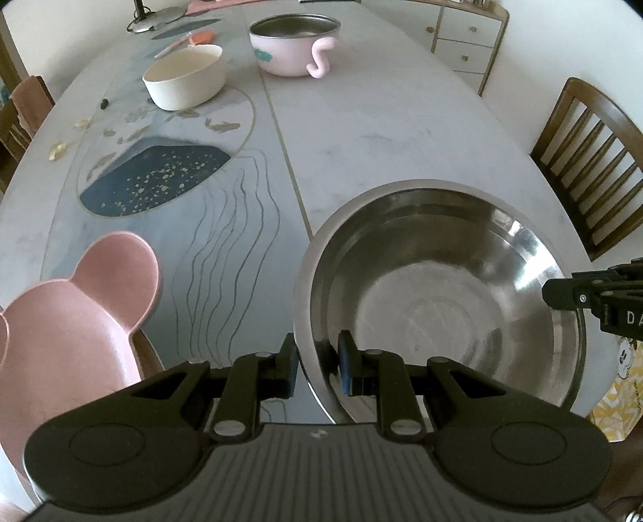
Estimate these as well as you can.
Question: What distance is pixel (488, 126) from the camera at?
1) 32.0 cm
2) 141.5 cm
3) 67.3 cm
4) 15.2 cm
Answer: 1

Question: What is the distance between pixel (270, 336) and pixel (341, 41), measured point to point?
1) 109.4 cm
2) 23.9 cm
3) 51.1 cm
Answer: 3

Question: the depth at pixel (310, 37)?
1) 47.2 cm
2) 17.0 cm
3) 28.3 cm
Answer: 3

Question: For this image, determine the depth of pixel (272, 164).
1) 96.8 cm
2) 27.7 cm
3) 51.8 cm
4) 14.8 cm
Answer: 2

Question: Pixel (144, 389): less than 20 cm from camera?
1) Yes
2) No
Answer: 1

